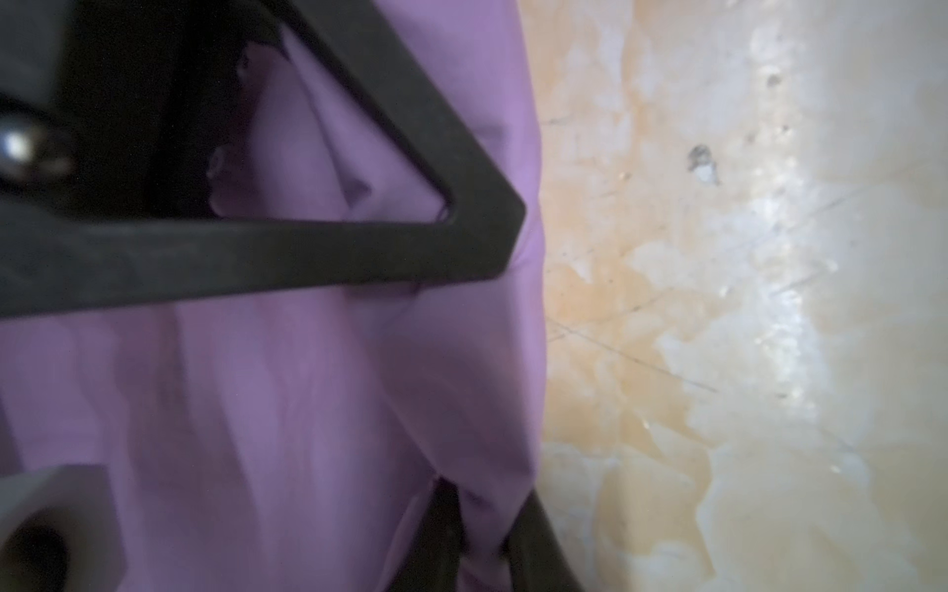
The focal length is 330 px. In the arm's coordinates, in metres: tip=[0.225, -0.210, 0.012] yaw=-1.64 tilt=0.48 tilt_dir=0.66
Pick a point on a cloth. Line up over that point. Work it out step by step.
Cloth: at (274, 418)
Where the gripper would land: (483, 470)
Gap right in the image ~ -0.078 m
Gap up in the image ~ 0.006 m
Image right, in the arm's axes = (cos(yaw), sin(yaw)) = (cos(-1.64), sin(-1.64)) = (-0.069, -0.998)
Image up, in the arm's axes = (-sin(yaw), cos(yaw)) = (0.998, -0.069)
Move = gap right * image right + gap up * image up = -0.078 * (-0.069, -0.998) + 0.006 * (0.998, -0.069) = (0.011, 0.077) m
Goal = tip + move = (0.225, -0.210) + (0.011, 0.077) = (0.236, -0.133) m
Distance to move = sqrt(0.011**2 + 0.077**2) = 0.078 m
Already lined up (within 0.02 m)? 0.078 >= 0.02, so no
